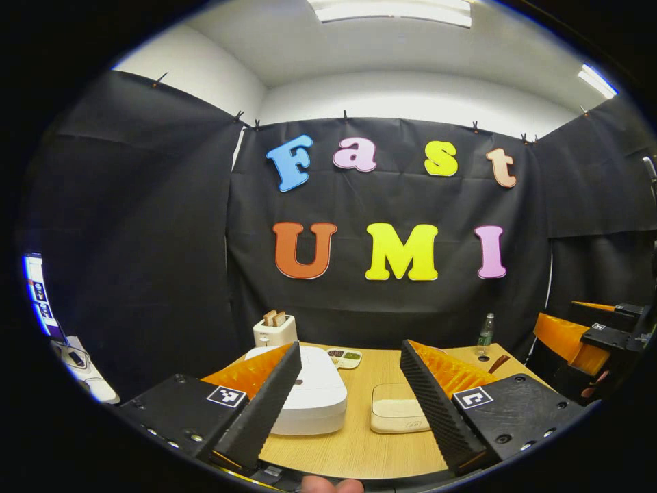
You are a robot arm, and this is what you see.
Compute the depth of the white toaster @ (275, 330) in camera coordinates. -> The camera is 733mm from the white toaster @ (275, 330).
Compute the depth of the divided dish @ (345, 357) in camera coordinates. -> The camera is 771mm from the divided dish @ (345, 357).
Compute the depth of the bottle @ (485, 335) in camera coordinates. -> The camera is 625mm from the bottle @ (485, 335).
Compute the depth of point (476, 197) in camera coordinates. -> The camera is 846mm from point (476, 197).
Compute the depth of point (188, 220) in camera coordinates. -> The camera is 835mm from point (188, 220).
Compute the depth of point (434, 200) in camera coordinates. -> The camera is 923mm from point (434, 200).
